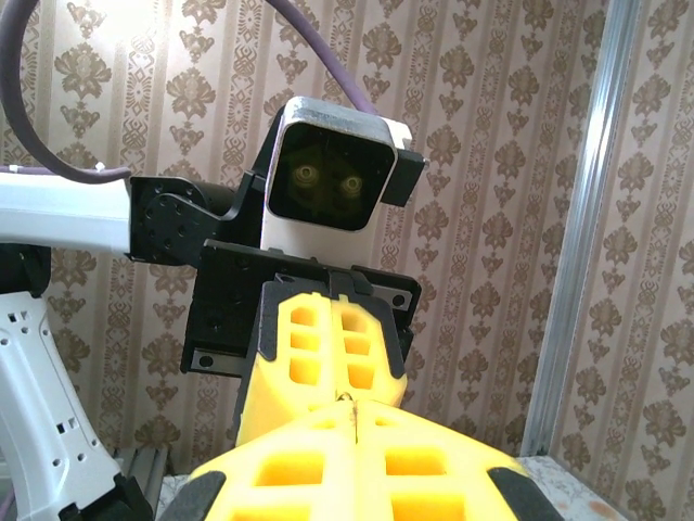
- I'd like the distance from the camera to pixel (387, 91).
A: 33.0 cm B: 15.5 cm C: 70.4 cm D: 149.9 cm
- C
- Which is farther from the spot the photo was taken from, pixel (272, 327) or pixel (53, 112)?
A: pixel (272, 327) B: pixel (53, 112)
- B
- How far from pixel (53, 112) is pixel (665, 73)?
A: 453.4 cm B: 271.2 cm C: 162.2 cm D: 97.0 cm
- D
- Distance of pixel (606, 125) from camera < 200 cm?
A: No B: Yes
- B
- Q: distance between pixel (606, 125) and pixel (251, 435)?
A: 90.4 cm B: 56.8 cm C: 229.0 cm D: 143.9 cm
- A
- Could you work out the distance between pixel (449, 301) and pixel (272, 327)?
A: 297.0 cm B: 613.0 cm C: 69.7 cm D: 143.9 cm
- C
